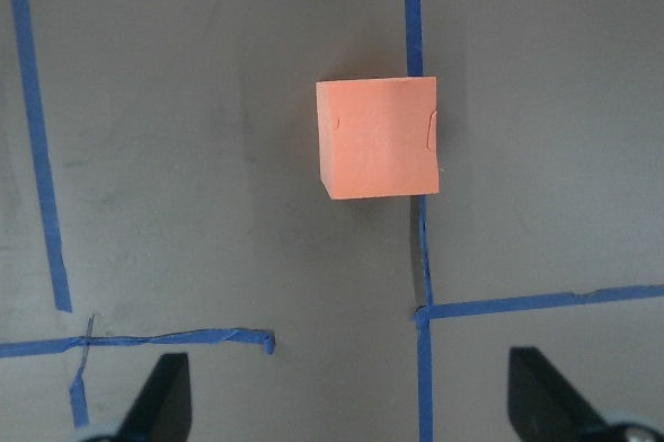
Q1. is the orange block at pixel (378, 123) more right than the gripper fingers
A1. Yep

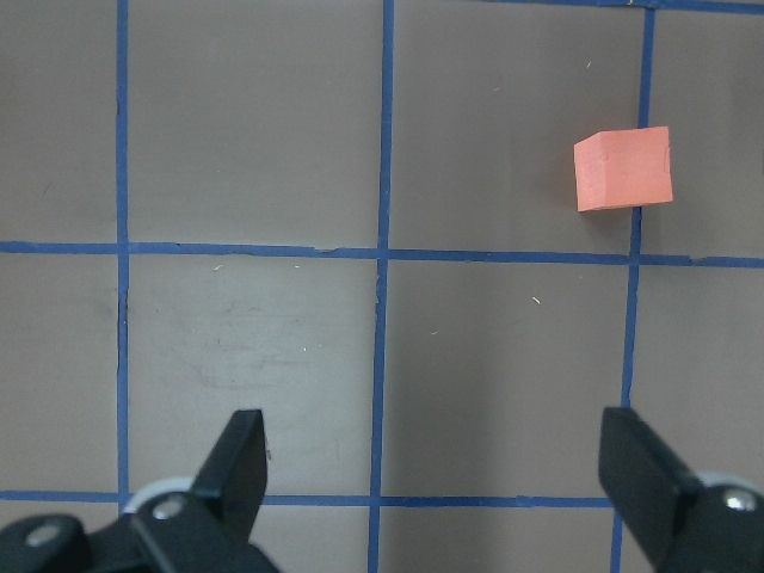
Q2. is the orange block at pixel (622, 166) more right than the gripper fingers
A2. Yep

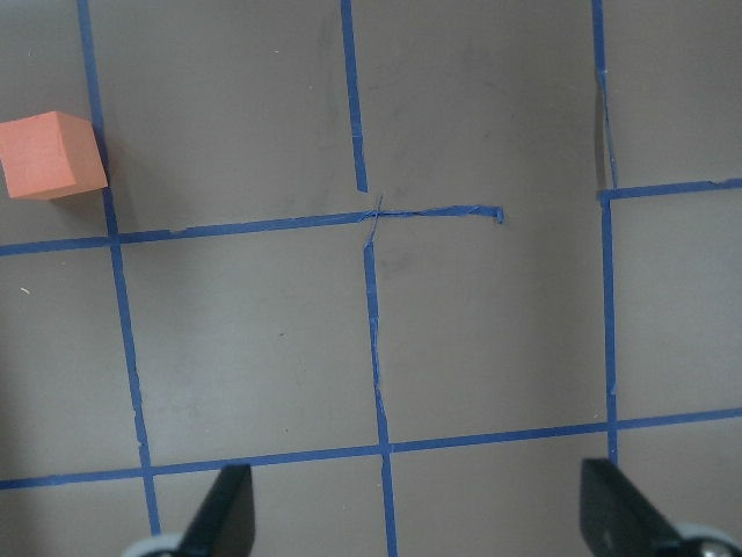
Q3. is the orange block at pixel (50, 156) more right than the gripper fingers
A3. Nope

